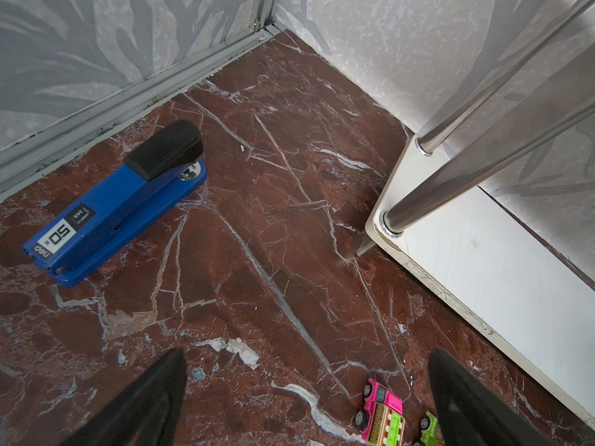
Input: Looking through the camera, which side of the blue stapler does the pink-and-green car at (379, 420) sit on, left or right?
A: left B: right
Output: B
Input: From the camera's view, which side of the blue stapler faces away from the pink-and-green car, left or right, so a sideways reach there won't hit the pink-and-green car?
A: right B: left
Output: B
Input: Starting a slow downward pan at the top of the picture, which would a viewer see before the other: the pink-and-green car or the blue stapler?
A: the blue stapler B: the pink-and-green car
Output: A
